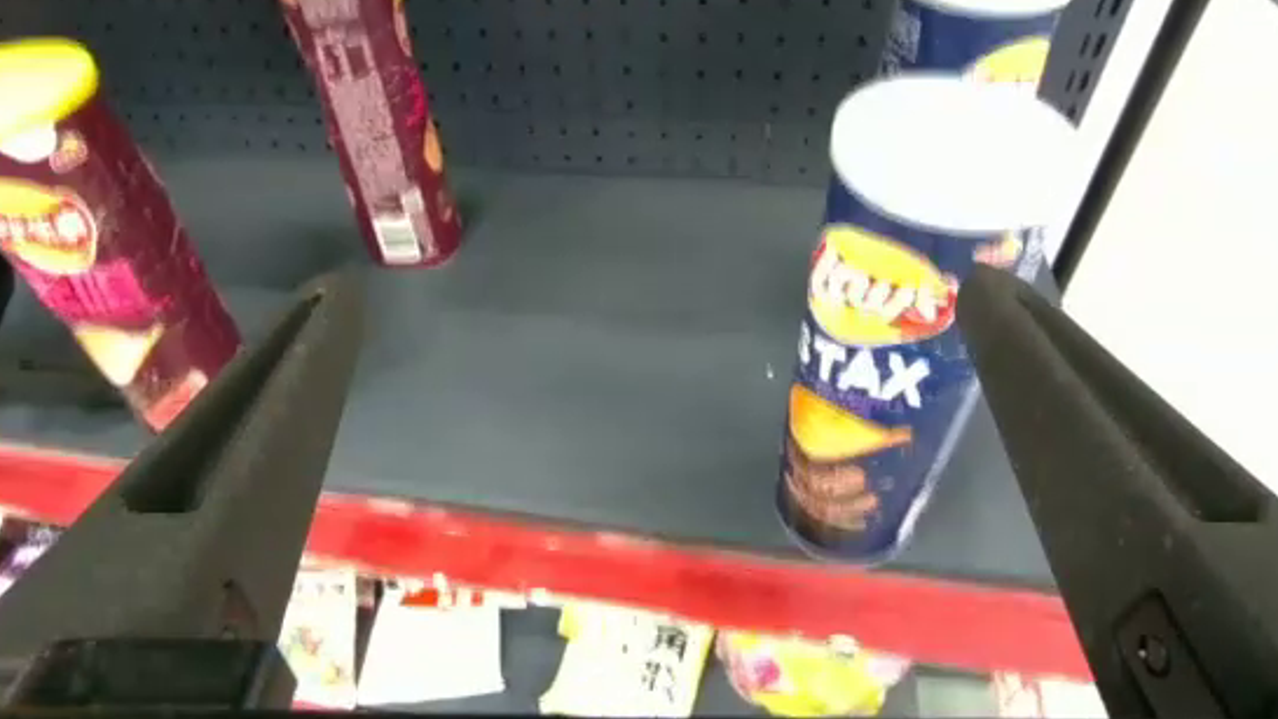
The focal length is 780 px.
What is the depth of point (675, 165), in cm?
56.6
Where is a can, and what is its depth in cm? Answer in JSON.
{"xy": [1, 108], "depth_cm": 27.5}
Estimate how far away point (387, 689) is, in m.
0.714
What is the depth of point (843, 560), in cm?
33.8
